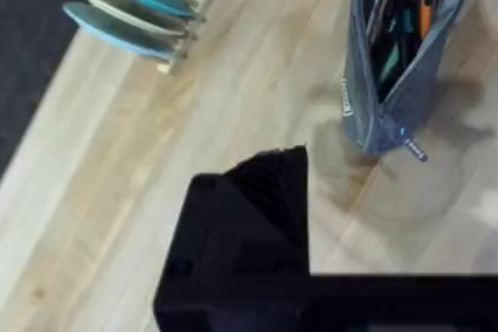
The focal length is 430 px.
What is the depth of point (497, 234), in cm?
44.4
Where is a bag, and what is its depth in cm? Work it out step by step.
Pixel: (380, 122)
Edge pixels: (350, 27), (443, 45)
Apparent size = √((443 − 350)² + (45 − 27)²) = 95 px
True size ≈ 8.4 cm
Distance from the camera = focal length × true size / apparent size = 430 × 8.4 / 95 = 38.0 cm
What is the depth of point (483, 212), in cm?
44.7
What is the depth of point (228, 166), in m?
0.503
